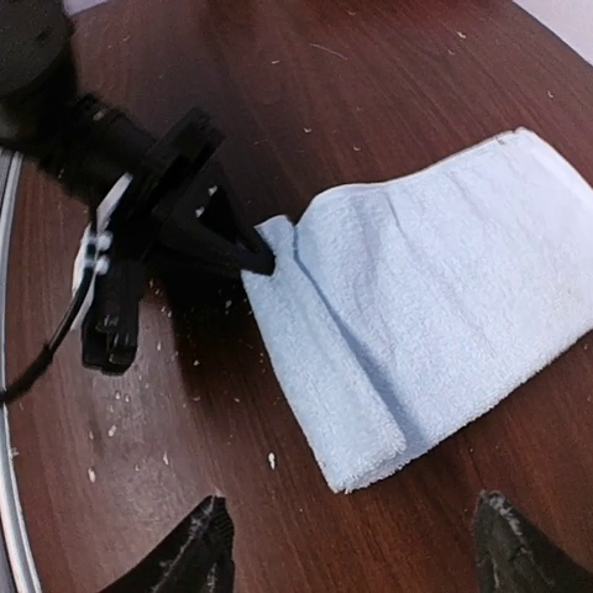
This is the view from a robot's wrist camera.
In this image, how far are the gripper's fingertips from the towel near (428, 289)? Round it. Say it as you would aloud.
Seven inches
